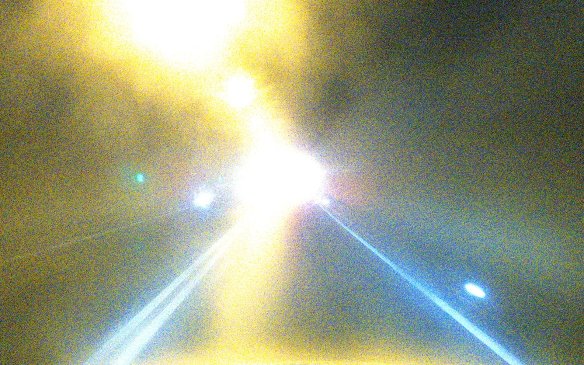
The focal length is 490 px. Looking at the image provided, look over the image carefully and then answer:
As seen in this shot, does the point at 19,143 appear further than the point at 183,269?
Yes

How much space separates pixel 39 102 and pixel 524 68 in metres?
11.6

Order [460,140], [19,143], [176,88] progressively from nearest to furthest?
[460,140]
[19,143]
[176,88]

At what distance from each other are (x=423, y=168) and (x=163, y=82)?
10.5 meters

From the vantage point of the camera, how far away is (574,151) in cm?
641

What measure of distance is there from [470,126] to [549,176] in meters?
3.03

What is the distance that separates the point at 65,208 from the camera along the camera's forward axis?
14645 mm

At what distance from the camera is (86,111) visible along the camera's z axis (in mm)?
16011

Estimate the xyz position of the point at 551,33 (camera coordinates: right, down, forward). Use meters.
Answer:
(3.52, -1.92, 6.78)

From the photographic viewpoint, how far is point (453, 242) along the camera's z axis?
10489 mm

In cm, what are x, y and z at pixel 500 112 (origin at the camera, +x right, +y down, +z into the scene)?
(352, -110, 848)

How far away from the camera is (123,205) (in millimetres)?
19871

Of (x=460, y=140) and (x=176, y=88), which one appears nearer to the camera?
(x=460, y=140)

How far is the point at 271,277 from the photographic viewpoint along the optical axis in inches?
302

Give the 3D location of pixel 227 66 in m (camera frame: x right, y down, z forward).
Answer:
(-2.31, -3.62, 16.44)

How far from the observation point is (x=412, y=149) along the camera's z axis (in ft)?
47.0

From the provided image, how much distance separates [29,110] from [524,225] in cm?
1178

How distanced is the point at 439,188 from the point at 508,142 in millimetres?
3574

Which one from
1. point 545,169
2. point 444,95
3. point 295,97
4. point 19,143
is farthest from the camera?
point 295,97

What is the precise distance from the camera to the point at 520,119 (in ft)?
26.3

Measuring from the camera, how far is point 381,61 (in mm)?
14959

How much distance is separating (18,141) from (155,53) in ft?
14.4

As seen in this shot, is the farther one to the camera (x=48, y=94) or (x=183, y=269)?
(x=48, y=94)
